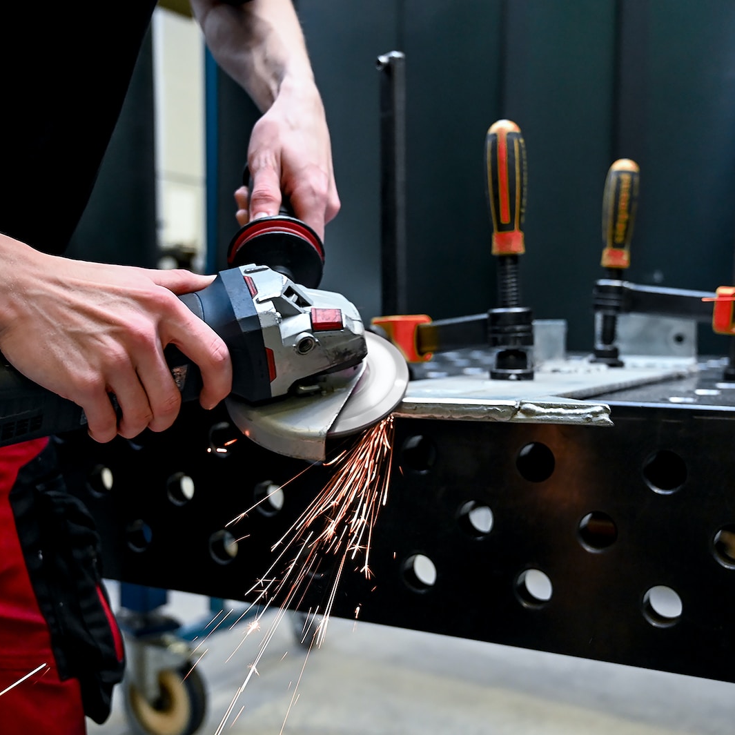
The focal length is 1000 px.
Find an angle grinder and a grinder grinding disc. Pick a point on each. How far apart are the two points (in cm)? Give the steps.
Angle grinder: pixel (258, 330), depth: about 62.3 cm
Grinder grinding disc: pixel (328, 405), depth: about 66.2 cm
Offset in the image plane: about 6.4 cm
Depth offset = 66.2 - 62.3 = 3.9 cm
Total distance = sqrt(offset in the image plane^2 + depth offset^2) = sqrt(6.4^2 + 3.9^2) = 7.5 cm
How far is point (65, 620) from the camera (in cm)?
76.0
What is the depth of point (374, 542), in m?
0.720
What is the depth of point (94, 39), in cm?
74.4
